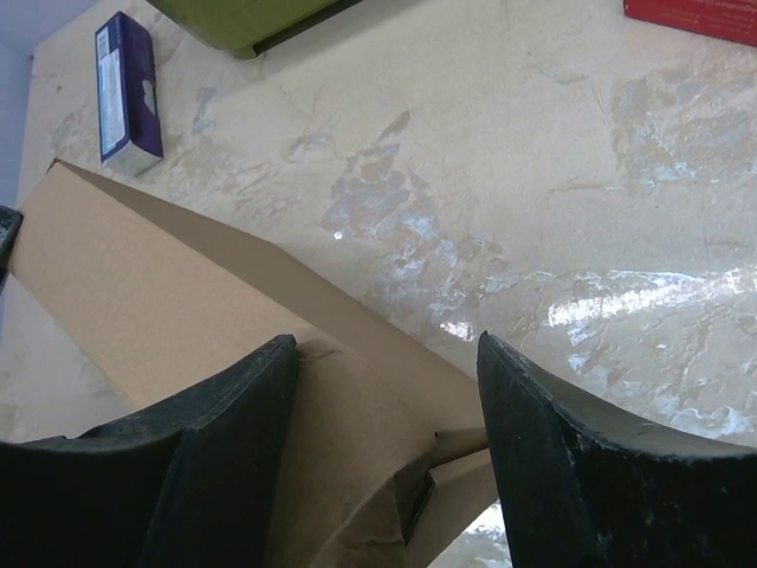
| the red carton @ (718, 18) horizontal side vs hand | Right |
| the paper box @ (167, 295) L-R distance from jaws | 87 mm to the left |
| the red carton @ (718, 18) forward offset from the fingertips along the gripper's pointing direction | 214 mm |
